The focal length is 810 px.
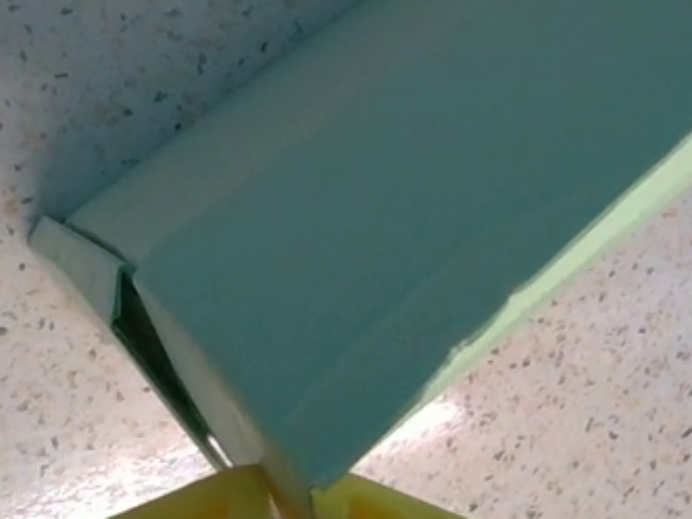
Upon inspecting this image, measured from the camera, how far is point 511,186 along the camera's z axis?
103 mm

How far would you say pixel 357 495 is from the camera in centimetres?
8.3

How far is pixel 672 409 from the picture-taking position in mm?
291

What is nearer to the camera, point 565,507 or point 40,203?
point 40,203

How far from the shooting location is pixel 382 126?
0.113 metres

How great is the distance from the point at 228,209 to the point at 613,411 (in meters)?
0.208

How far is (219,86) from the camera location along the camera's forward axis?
0.203 meters

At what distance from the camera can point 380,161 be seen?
10.9 centimetres

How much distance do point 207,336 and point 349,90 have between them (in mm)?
46

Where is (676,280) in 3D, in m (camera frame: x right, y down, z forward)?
(0.110, 0.007, 0.282)

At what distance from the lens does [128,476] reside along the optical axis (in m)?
0.209

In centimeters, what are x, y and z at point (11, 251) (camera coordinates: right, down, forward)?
(-7.9, -0.2, 18.7)

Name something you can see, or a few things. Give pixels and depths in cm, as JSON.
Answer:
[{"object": "box", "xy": [488, 130], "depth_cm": 10.9}]

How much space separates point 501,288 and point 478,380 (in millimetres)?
163

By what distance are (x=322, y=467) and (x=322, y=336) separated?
1.6 centimetres

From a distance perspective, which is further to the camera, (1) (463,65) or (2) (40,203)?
(2) (40,203)

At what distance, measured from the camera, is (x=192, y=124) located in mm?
198
